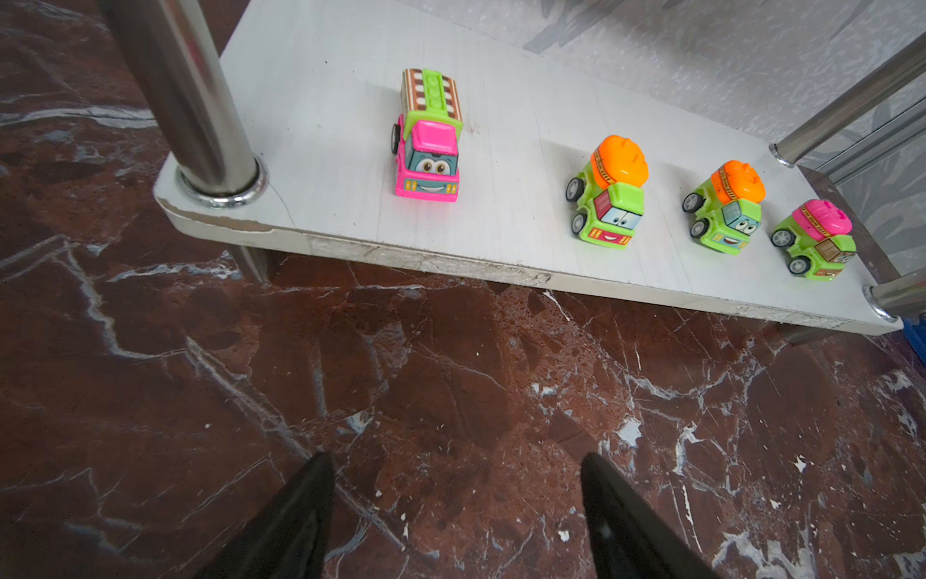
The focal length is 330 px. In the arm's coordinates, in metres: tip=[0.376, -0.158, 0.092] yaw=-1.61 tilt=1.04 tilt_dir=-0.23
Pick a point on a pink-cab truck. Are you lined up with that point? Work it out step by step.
Pink-cab truck: pixel (429, 127)
Where the gripper would land if it went straight down: (405, 486)
Offset right in the picture ≈ -0.019 m, after correcting for the viewing angle (in raw pixels, the point is right of the landing spot)
Offset up in the picture ≈ 0.120 m
Picture right, in the arm's axes = (cos(yaw), sin(yaw)) = (cos(-1.61), sin(-1.61)) = (-0.039, -0.999)
Picture up, in the arm's axes = (-sin(yaw), cos(yaw)) = (0.999, -0.039)
Move = offset right × picture right + offset up × picture up = -0.019 × (-0.039, -0.999) + 0.120 × (0.999, -0.039) = (0.121, 0.014) m
New position = tip + move = (0.376, -0.158) + (0.121, 0.014) = (0.497, -0.144) m
Distance to move = √(0.121² + 0.014²) = 0.122 m
Lined up (within 0.02 m)? 0.122 ≥ 0.02, so no
